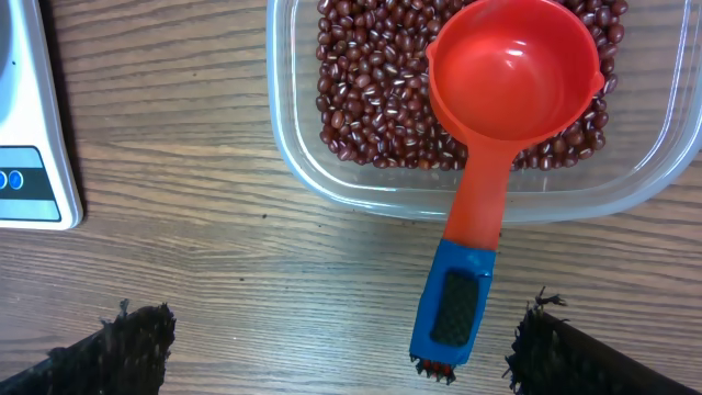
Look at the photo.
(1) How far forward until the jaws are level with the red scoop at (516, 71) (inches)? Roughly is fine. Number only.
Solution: 4
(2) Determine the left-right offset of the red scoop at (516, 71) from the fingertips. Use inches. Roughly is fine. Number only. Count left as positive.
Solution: -3
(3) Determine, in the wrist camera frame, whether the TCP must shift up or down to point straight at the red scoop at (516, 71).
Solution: up
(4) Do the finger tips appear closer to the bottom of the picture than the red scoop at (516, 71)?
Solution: yes
